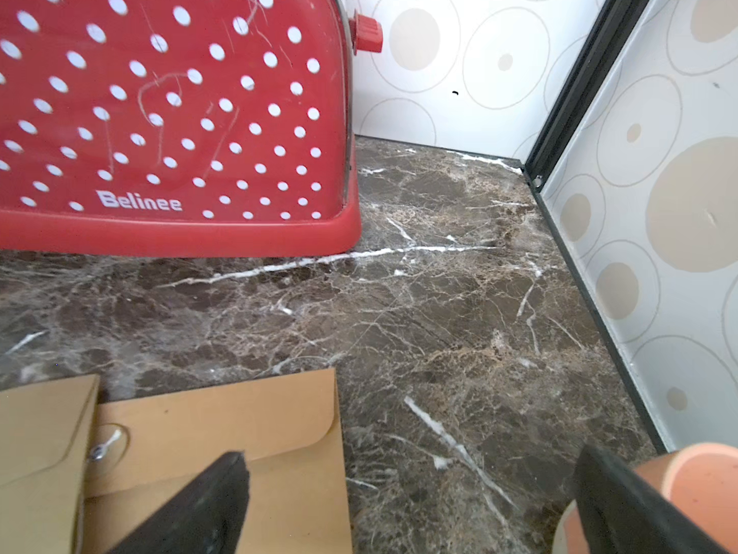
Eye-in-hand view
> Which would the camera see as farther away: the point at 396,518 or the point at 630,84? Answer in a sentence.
It's the point at 630,84.
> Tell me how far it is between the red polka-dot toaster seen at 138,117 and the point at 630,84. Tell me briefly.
Best guess: 44.2 cm.
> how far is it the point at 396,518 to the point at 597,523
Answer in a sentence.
It comes to 12.9 cm.
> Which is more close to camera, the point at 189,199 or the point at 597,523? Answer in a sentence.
The point at 597,523 is nearer the lens.
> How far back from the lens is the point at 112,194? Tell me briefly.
Estimated at 22.7 cm.
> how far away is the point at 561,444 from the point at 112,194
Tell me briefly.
Around 32.1 cm.
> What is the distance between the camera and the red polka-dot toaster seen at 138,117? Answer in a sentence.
The depth is 19.5 cm.
